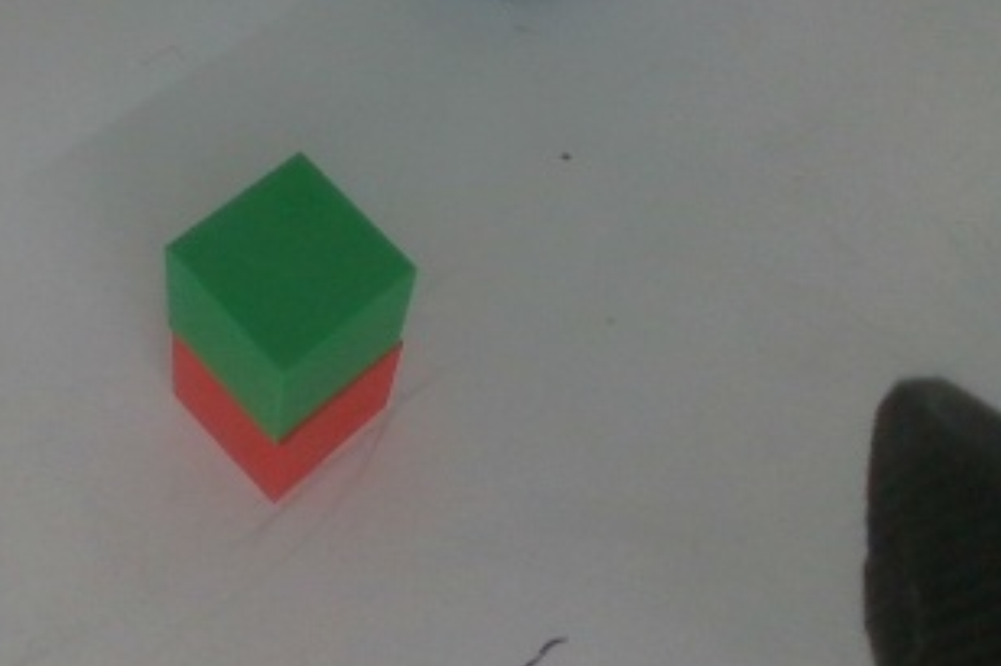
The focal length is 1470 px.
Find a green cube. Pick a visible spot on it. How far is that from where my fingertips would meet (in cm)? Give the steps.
Where the fingertips would meet: pixel (445, 497), depth ≈ 11.9 cm
Green cube: pixel (287, 271), depth ≈ 40.1 cm
Forward = object depth - fingertip depth = 40.1 - 11.9 = 28.2 cm
Right of the fingertips ≈ -3.4 cm
Down from the fingertips ≈ 0.6 cm
Total distance = √(forward² + right² + down²) = √(28.2² + (-3.4)² + 0.6²) = 28.4 cm
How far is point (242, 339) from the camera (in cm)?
39.6
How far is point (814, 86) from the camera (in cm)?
58.7
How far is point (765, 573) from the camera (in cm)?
47.1
